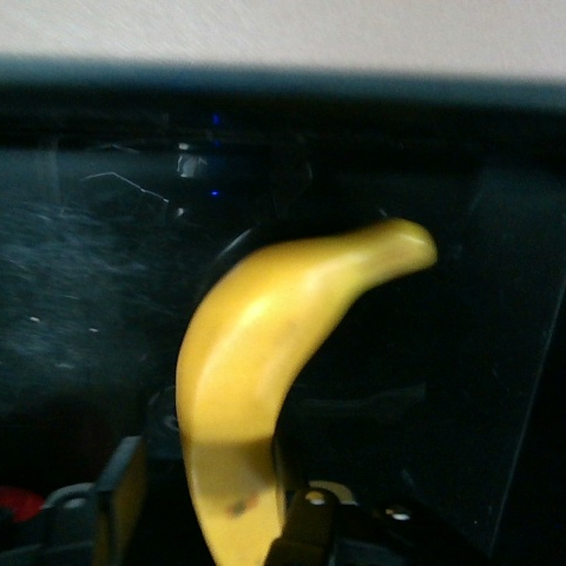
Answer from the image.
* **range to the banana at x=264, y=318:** 14 cm
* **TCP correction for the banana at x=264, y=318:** Right 2 cm; up 5 cm
